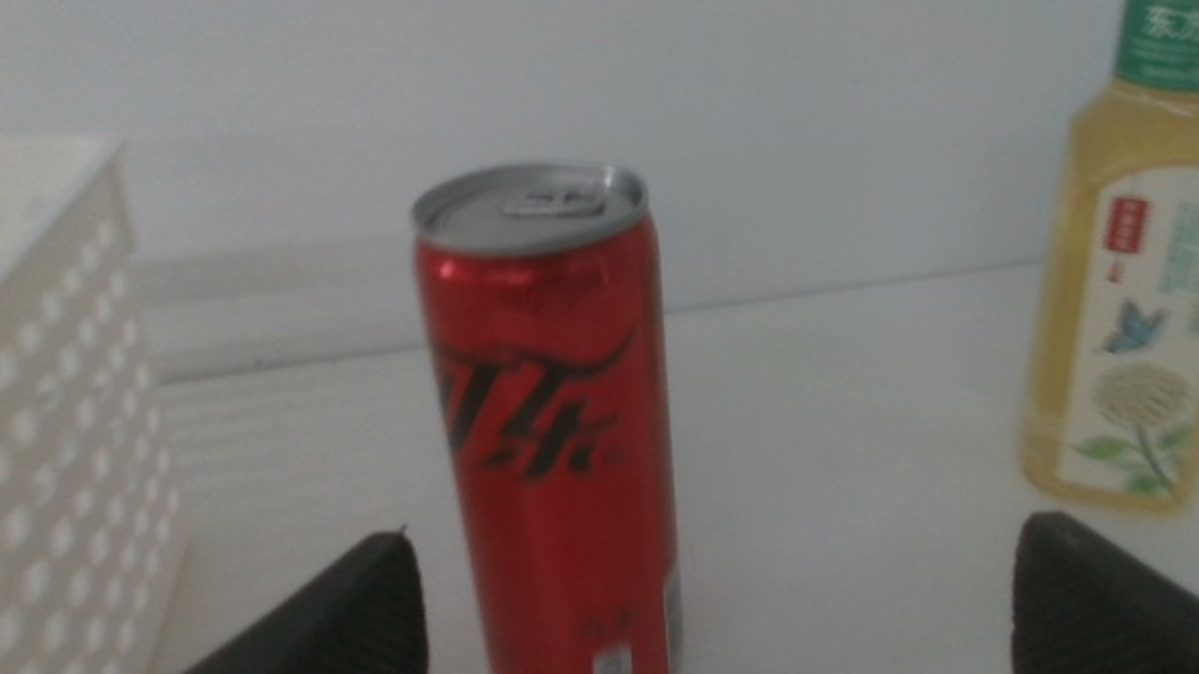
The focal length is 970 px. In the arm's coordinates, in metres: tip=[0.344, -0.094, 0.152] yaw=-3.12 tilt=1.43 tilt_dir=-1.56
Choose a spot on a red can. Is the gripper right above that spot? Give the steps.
Red can: pixel (553, 443)
Going straight down, the gripper lands: below the image
Error right in the image ≈ -0.033 m
Error up in the image ≈ 0.087 m
Image right, in the arm's axes = (cos(yaw), sin(yaw)) = (cos(-3.12), sin(-3.12)) = (-1.000, -0.022)
Image up, in the arm's axes = (-sin(yaw), cos(yaw)) = (0.022, -1.000)
Move = error right × image right + error up × image up = -0.033 × (-1.000, -0.022) + 0.087 × (0.022, -1.000) = (0.035, -0.086) m
Target = tip + move = (0.344, -0.094) + (0.035, -0.086) = (0.379, -0.180) m
Distance to move = √(0.035² + (-0.086)²) = 0.093 m
Lined up (within 0.02 m)? 0.093 ≥ 0.02, so no
